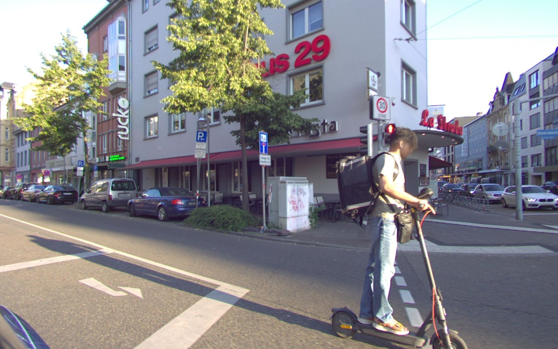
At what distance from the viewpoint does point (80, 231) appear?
973 centimetres

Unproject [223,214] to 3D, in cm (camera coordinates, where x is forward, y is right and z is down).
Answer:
(1018, -181, 127)

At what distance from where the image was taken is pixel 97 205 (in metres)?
16.8

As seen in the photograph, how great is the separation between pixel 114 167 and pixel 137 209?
40.8 feet

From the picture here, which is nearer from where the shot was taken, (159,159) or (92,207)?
(92,207)

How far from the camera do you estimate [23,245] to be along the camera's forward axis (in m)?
7.41

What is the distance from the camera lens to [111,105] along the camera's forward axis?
87.3 feet

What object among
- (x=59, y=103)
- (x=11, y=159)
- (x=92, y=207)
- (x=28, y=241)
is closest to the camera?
(x=28, y=241)

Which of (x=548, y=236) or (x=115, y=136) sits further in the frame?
(x=115, y=136)

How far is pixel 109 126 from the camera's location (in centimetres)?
2692

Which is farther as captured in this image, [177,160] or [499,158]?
[499,158]

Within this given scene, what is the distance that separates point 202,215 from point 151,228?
1.83m

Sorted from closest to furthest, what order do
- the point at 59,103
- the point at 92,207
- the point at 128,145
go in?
the point at 92,207 < the point at 59,103 < the point at 128,145

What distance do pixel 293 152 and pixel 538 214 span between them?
544 inches

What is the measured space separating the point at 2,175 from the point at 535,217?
7111 cm

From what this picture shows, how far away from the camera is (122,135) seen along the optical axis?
23.8 metres

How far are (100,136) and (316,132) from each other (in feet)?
75.9

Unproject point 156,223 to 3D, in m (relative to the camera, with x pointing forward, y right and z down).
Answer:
(12.45, -4.93, 1.90)

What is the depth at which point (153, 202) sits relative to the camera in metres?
12.8

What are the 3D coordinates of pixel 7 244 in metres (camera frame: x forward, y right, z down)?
(7.68, -6.79, 1.69)

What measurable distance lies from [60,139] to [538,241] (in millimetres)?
23068

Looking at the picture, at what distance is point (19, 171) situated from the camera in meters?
48.2

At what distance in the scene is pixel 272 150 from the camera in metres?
14.1
